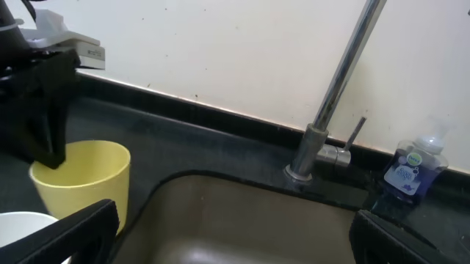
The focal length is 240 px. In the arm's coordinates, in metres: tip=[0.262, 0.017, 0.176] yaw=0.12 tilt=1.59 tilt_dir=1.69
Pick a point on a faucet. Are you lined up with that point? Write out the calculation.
Faucet: at (313, 150)
Where the gripper would land if it went straight down: below the picture
Offset right in the picture: about 0.146 m
Offset up in the picture: about 0.257 m
Picture right, in the arm's axes = (cos(yaw), sin(yaw)) = (cos(0.12), sin(0.12)) = (0.993, 0.120)
Picture up, in the arm's axes = (-sin(yaw), cos(yaw)) = (-0.120, 0.993)
Move = offset right * picture right + offset up * picture up = 0.146 * (0.993, 0.120) + 0.257 * (-0.120, 0.993) = (0.114, 0.273) m
New position = tip + move = (0.262, 0.017) + (0.114, 0.273) = (0.376, 0.290) m
Length of the move = sqrt(0.114^2 + 0.273^2) = 0.296 m
Lined up (within 0.02 m)? 0.296 >= 0.02, so no
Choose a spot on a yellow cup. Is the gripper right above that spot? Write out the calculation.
Yellow cup: at (72, 191)
Where the gripper would land if it went straight down: below the picture
Offset right in the picture: about -0.121 m
Offset up in the picture: about 0.077 m
Picture right, in the arm's axes = (cos(yaw), sin(yaw)) = (cos(0.12), sin(0.12)) = (0.993, 0.120)
Picture up, in the arm's axes = (-sin(yaw), cos(yaw)) = (-0.120, 0.993)
Move = offset right * picture right + offset up * picture up = -0.121 * (0.993, 0.120) + 0.077 * (-0.120, 0.993) = (-0.129, 0.062) m
New position = tip + move = (0.262, 0.017) + (-0.129, 0.062) = (0.133, 0.079) m
Length of the move = sqrt((-0.129)^2 + 0.062^2) = 0.143 m
Lined up (within 0.02 m)? 0.143 >= 0.02, so no
